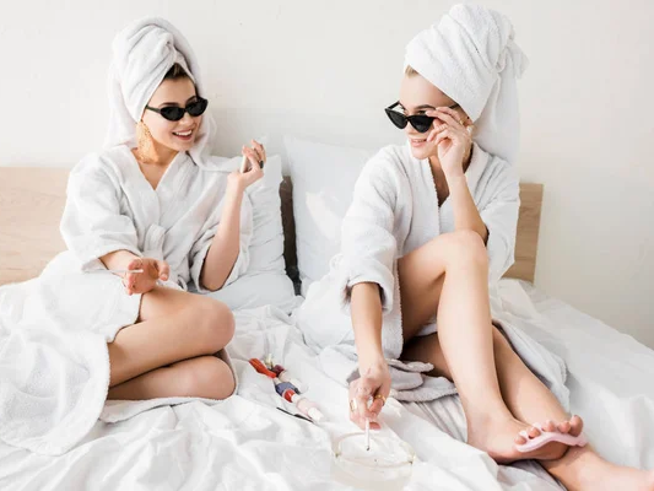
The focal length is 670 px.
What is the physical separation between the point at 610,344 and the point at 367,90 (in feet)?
3.28

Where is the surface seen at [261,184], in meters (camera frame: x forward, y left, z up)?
(1.85, 0.18, 0.17)

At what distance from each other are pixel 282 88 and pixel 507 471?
4.37 ft

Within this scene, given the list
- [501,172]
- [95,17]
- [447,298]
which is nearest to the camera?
[447,298]

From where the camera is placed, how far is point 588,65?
2108 millimetres

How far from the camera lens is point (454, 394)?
1.32m

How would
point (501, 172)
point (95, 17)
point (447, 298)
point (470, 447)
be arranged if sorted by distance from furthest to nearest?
point (95, 17)
point (501, 172)
point (447, 298)
point (470, 447)

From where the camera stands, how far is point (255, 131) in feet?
6.66

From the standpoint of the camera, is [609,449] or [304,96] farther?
[304,96]

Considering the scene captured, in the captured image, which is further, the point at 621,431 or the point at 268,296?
the point at 268,296

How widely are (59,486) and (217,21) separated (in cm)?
142

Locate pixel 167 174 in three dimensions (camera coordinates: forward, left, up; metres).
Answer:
(1.72, 0.41, 0.18)

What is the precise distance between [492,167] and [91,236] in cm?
93

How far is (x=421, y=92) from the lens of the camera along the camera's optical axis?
142 centimetres

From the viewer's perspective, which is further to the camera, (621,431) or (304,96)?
(304,96)

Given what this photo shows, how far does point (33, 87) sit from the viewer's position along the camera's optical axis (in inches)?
75.0

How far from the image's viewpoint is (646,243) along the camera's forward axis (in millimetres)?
2255

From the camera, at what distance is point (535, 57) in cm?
208

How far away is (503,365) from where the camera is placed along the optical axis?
48.8 inches

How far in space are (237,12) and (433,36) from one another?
755 mm

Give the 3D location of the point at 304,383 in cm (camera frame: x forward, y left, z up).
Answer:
(132, 4, -27)

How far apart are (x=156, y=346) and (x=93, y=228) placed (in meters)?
0.41

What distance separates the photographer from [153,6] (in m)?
1.90
